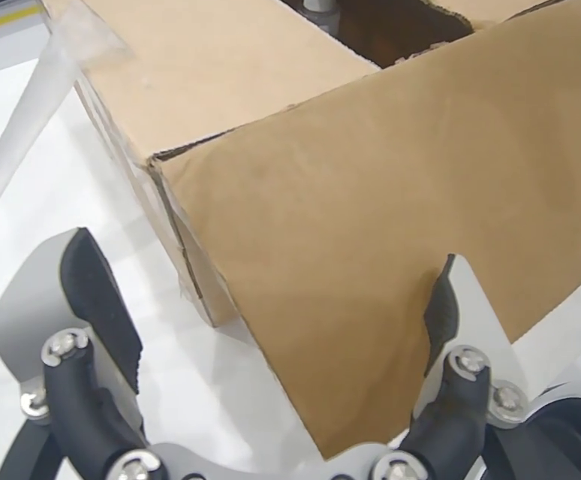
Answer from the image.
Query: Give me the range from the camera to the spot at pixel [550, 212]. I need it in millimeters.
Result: The spot at pixel [550, 212] sits about 154 millimeters away.
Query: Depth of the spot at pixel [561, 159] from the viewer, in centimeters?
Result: The camera is 17.2 centimeters from the spot at pixel [561, 159].
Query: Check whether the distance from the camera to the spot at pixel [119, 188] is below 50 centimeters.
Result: Yes.
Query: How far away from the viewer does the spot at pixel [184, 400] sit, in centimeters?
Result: I'd say 22.4 centimeters.
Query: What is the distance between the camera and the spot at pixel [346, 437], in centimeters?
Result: Roughly 11.7 centimeters from the viewpoint.
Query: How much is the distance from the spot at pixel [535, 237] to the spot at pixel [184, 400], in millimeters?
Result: Best guess: 211 millimeters.
